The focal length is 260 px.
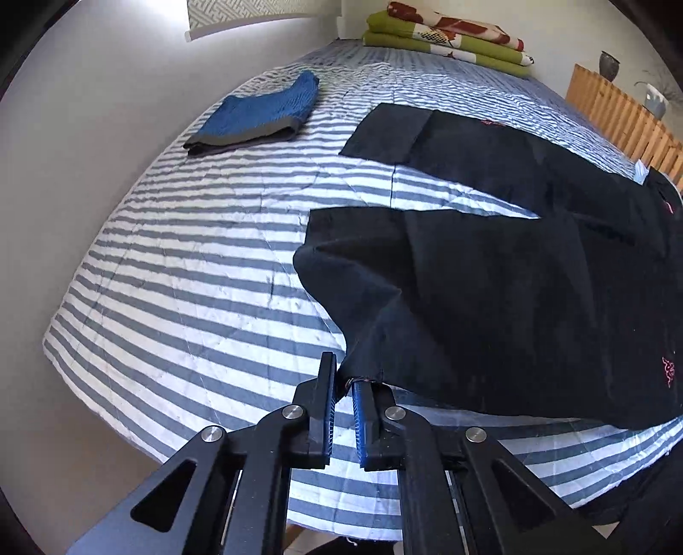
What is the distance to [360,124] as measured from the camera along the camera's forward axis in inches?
13.98

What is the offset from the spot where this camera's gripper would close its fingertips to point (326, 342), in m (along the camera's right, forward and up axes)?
(-0.012, 0.066, -0.005)

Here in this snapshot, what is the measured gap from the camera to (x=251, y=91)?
49.9 centimetres

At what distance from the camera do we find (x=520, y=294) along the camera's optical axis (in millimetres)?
178

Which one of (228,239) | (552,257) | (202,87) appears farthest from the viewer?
(202,87)

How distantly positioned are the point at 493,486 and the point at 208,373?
206 millimetres

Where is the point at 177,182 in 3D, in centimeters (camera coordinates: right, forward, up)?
(-25.9, 32.5, 16.8)

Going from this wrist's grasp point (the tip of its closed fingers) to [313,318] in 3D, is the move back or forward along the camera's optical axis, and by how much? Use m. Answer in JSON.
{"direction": "forward", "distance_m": 0.076}

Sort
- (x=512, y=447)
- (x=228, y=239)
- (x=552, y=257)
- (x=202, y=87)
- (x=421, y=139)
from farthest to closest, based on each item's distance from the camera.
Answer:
(x=202, y=87), (x=421, y=139), (x=228, y=239), (x=552, y=257), (x=512, y=447)

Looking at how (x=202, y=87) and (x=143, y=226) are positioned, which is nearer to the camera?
(x=143, y=226)

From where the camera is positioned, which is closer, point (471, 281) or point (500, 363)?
point (500, 363)

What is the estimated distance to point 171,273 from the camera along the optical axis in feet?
0.784

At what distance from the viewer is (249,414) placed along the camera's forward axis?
169mm

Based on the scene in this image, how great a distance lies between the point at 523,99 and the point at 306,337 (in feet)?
3.010

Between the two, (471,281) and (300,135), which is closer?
(471,281)

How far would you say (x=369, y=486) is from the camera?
140 millimetres

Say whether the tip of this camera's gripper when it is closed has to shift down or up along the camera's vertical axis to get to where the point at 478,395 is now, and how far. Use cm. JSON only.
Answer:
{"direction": "down", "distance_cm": 3.0}

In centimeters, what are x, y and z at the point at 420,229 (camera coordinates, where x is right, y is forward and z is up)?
(7.0, 22.4, 5.5)

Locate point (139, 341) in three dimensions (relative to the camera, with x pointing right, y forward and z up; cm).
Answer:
(-20.3, 20.0, -5.0)

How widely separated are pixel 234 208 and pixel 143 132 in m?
0.338

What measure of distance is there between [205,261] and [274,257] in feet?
0.255

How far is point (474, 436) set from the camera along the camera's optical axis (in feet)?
0.201

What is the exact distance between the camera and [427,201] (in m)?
0.260

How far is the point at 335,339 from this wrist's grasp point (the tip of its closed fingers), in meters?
0.068

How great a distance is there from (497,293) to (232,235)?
0.846 feet

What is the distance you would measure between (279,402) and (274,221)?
7.06 inches

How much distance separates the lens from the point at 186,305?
219 millimetres
